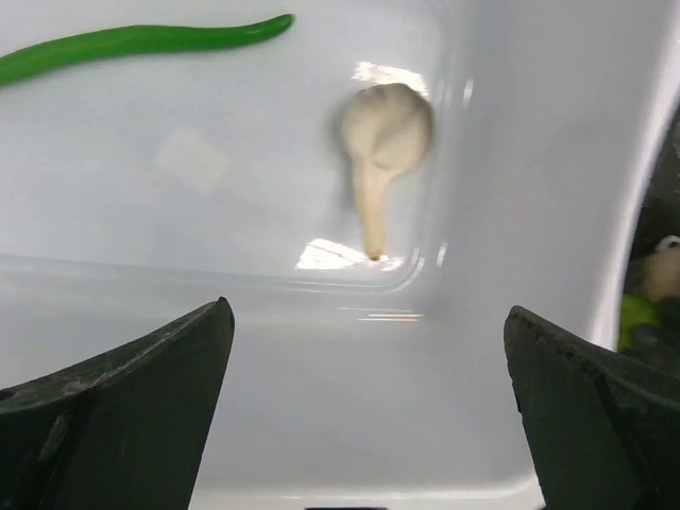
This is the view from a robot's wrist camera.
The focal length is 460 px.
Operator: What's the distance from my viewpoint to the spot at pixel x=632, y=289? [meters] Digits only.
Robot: 0.317
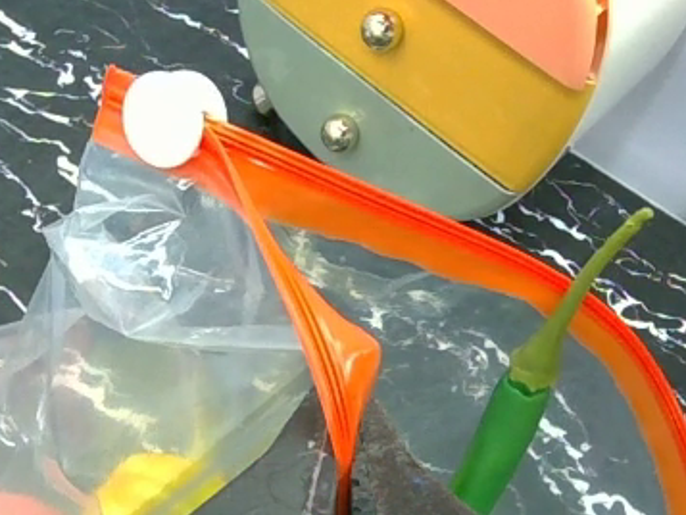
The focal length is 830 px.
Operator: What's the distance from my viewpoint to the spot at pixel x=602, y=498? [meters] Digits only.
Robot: 0.466
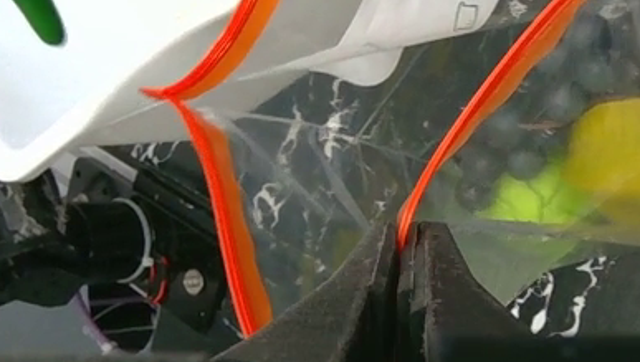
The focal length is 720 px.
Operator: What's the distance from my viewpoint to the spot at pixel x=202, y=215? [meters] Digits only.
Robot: 0.554
